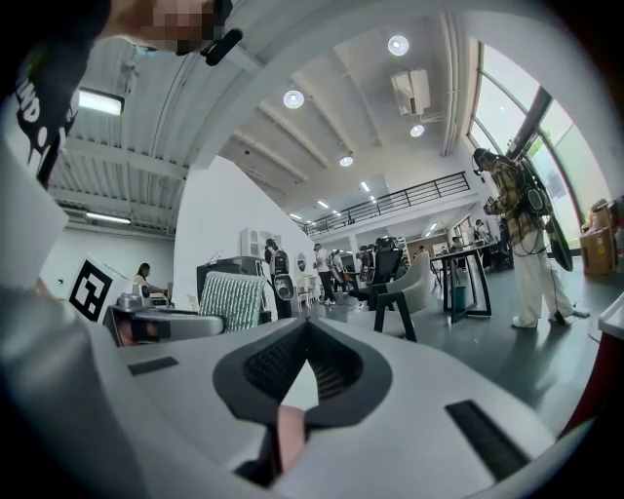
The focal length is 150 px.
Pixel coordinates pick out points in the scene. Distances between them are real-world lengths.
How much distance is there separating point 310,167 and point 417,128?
4.444m

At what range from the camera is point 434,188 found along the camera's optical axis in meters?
4.124

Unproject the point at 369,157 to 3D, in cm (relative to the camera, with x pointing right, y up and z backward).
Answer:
(238.5, 361.3, -524.2)

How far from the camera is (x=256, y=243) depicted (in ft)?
9.826

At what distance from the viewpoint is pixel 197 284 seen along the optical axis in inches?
56.21

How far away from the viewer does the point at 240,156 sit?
15.263 ft

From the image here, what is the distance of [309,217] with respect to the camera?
288.61 inches

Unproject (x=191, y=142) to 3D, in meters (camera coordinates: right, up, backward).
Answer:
(-1.626, 1.409, -1.424)

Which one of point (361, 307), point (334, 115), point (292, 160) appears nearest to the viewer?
point (361, 307)

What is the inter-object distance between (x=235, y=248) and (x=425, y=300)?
111.32 inches

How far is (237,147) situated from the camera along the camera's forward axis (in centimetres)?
424.6

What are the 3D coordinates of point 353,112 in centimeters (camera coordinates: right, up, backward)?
(139.4, 434.3, -370.6)

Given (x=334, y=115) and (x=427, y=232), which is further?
(x=427, y=232)

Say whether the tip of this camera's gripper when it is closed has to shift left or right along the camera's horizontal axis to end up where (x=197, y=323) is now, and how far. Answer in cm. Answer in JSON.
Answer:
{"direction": "left", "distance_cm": 11.9}

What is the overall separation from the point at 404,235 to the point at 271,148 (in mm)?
6083

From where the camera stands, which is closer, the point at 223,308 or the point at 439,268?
the point at 223,308

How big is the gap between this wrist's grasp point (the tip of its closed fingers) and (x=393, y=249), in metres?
1.726

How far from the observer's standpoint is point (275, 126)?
3.961 m

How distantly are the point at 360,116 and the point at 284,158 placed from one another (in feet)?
10.679

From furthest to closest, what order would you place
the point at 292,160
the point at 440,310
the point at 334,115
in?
the point at 292,160 > the point at 334,115 > the point at 440,310

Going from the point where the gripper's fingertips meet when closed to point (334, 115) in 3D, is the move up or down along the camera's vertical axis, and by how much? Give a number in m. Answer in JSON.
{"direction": "up", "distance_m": 4.309}

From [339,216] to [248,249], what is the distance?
15.447 feet

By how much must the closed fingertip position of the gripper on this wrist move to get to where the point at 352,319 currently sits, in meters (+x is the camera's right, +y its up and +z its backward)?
(0.277, -0.422, -0.764)

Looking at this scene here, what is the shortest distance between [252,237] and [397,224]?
4924 mm

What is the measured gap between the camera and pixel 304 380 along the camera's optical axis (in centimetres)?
31.4

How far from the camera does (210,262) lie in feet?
4.724

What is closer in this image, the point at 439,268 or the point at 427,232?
the point at 439,268
